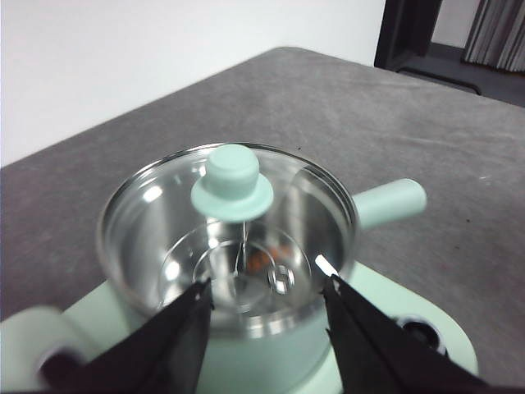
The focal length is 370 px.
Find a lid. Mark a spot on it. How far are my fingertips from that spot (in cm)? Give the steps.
Where the fingertips would meet: pixel (271, 287), depth ~ 12.3 cm
Lid: pixel (174, 230), depth ~ 27.6 cm
Ahead = object depth - fingertip depth = 27.6 - 12.3 = 15.3 cm
Right of the fingertips ~ -7.1 cm
Down from the fingertips ~ -0.5 cm
Distance = sqrt(ahead**2 + right**2 + down**2) = sqrt(15.3**2 + (-7.1)**2 + (-0.5)**2) = 16.9 cm
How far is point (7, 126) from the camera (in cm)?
49.4
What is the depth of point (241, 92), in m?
0.706
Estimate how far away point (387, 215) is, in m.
0.296
